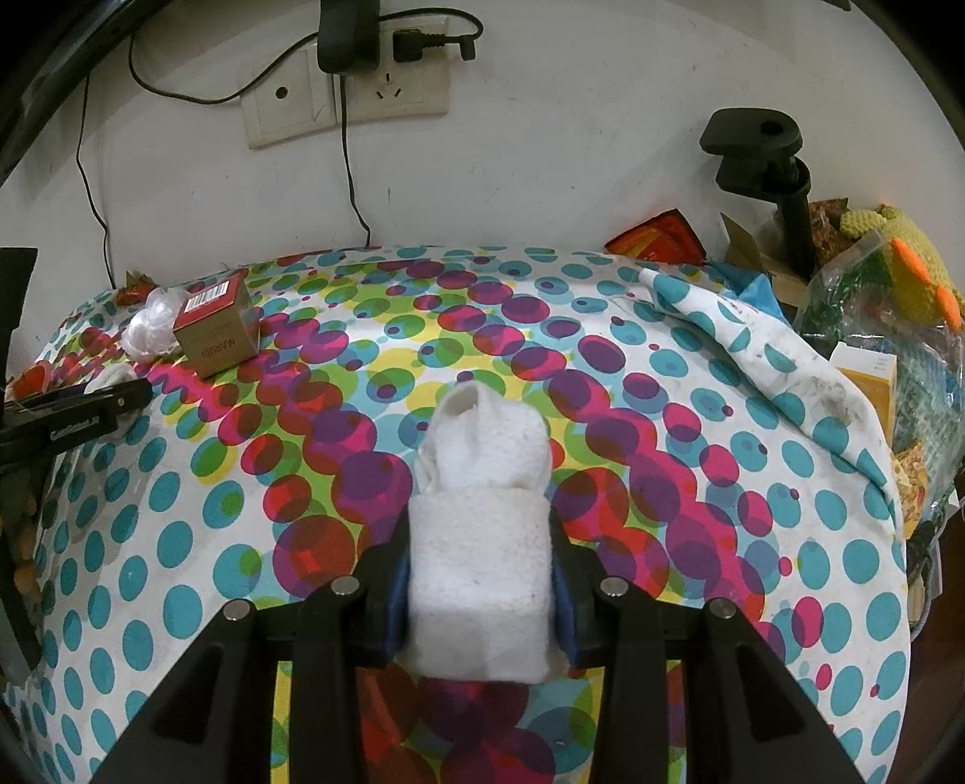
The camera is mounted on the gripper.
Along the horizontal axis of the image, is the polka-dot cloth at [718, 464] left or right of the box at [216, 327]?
right
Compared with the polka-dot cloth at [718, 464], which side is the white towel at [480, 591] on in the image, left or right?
left
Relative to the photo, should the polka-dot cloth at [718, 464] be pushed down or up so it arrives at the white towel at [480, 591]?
down
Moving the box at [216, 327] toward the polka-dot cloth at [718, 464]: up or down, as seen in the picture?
down
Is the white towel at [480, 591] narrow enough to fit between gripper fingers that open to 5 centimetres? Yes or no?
Yes
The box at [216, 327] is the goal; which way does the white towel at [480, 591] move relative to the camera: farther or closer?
farther
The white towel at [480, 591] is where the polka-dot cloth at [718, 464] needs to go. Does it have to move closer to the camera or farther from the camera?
closer
